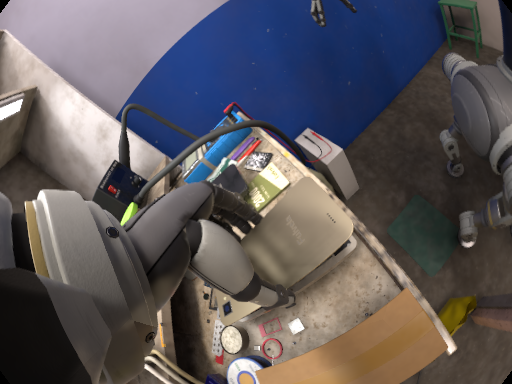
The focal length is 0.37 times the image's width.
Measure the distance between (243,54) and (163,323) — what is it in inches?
30.11

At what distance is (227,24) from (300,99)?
44.0 cm

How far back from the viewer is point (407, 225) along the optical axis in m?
0.593

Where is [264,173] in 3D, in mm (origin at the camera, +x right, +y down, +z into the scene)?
(12, -26, 267)

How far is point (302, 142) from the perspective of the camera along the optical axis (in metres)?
0.806

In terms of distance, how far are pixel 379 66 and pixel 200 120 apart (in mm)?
1007

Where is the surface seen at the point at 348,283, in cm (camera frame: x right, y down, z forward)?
(7.8, 7.7, 13.2)

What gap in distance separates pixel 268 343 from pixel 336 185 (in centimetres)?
77.4

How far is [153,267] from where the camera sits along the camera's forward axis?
0.162 feet

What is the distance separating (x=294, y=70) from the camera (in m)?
0.653

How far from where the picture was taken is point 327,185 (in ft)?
2.745

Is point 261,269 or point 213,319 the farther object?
point 213,319

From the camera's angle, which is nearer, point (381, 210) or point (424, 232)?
point (424, 232)

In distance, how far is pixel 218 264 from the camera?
7.3cm

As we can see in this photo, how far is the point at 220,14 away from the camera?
440 mm

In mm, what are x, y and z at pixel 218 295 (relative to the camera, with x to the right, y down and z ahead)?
(-37, 102, 164)

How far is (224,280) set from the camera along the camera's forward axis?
0.248ft

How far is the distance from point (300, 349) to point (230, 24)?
2.700ft

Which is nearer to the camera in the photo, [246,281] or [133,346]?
[133,346]

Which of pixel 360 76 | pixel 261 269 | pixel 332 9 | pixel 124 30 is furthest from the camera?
pixel 360 76

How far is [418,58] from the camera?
742 millimetres

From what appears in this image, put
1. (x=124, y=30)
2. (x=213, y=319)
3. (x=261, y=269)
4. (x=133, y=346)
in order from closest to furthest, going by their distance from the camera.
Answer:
(x=133, y=346) < (x=261, y=269) < (x=213, y=319) < (x=124, y=30)
